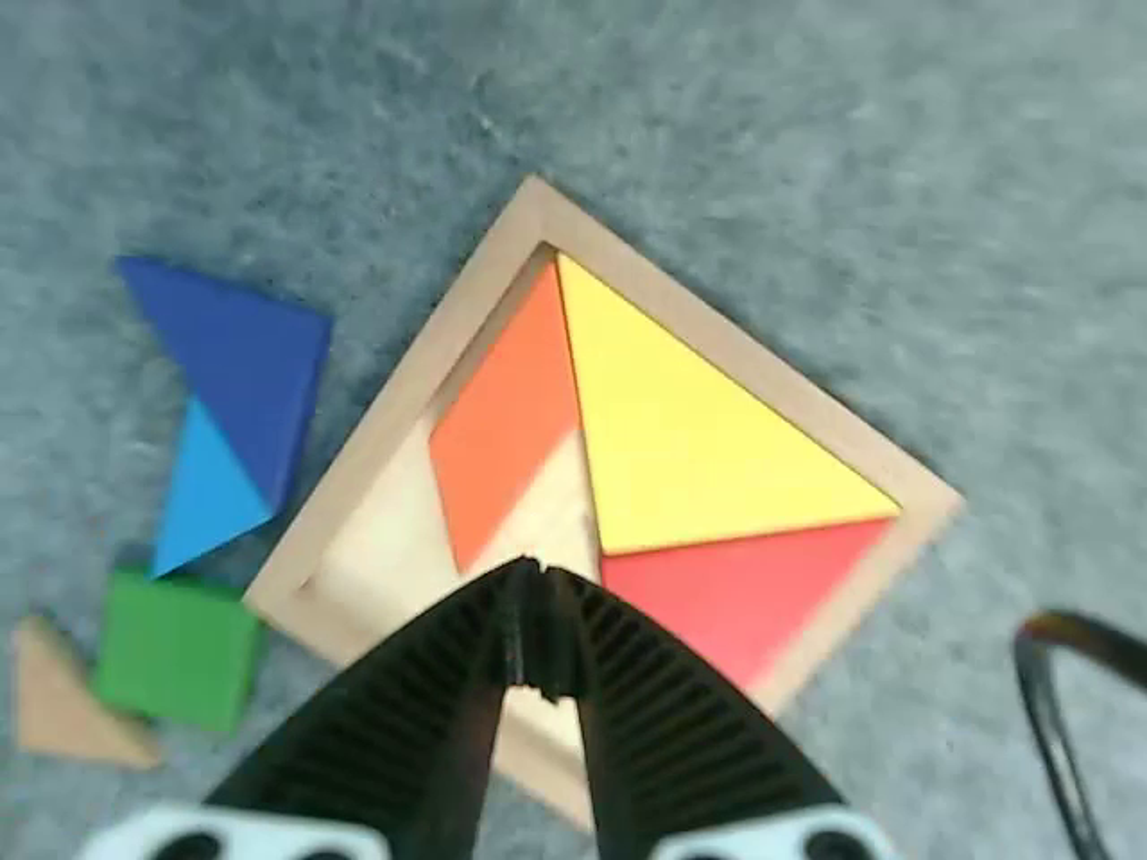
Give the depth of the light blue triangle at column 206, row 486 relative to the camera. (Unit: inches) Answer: approximately 7.4 inches
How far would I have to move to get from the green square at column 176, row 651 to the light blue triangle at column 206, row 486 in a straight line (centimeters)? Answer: approximately 4.3 centimeters
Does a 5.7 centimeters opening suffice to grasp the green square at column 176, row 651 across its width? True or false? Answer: true
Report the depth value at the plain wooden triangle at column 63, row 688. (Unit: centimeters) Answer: approximately 20.1 centimeters
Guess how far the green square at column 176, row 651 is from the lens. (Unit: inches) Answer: approximately 7.8 inches
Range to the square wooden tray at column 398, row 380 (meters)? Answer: approximately 0.182 meters
